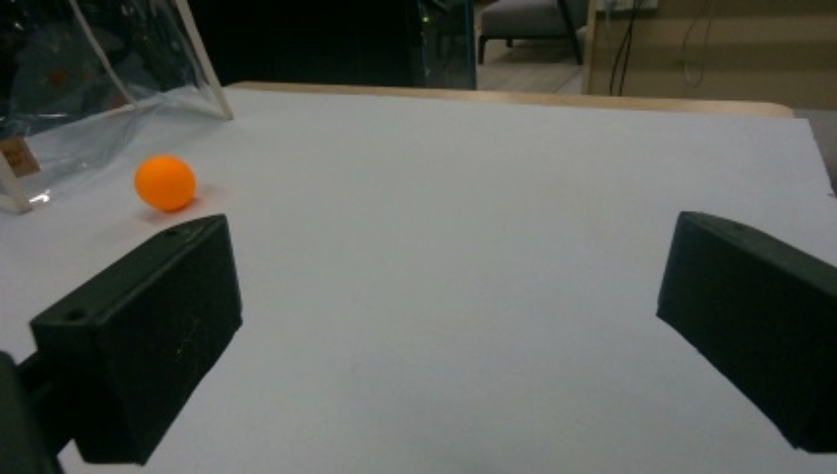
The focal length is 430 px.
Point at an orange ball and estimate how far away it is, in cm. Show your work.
Pixel: (164, 178)
Opposite edges: (164, 157), (164, 210)
Size in pixels = 210 − 157 = 53 px
Actual size ≈ 3.9 cm
Depth = focal length × actual size ÷ size in pixels = 430 × 3.9 ÷ 53 = 31.6 cm
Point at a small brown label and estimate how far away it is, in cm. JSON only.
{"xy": [22, 155], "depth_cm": 34.9}
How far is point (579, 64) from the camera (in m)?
3.150
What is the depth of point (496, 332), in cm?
18.8
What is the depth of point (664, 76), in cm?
133.6
